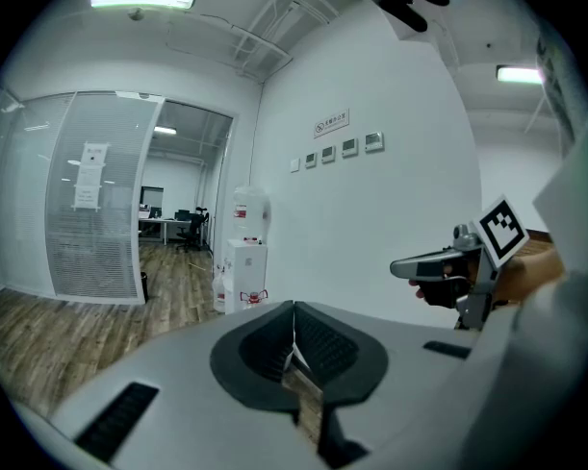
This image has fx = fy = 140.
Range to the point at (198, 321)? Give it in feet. about 4 ft
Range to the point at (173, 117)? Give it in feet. about 6 ft
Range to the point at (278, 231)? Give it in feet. about 4 ft
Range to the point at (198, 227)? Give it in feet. about 12 ft
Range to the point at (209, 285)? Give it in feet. about 6 ft
